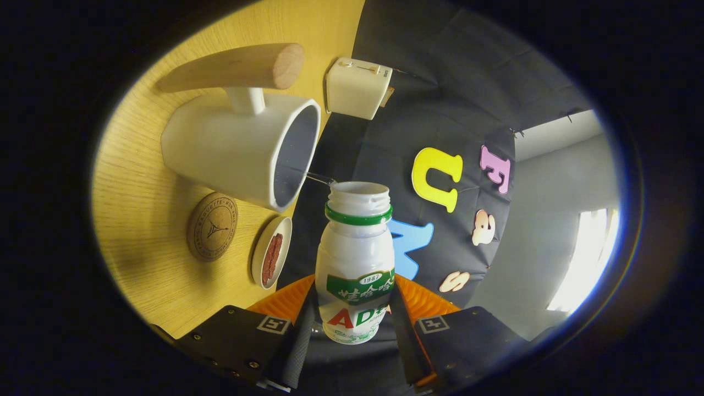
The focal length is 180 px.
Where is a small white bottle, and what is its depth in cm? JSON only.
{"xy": [355, 249], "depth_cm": 9.6}
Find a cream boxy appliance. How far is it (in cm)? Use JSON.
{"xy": [358, 78], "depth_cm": 33.4}
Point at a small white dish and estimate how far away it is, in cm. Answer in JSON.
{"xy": [279, 224], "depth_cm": 33.0}
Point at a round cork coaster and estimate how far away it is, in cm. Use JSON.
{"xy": [213, 216], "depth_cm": 14.3}
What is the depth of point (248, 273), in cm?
27.5
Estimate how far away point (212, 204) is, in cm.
13.6
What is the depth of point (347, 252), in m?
0.10
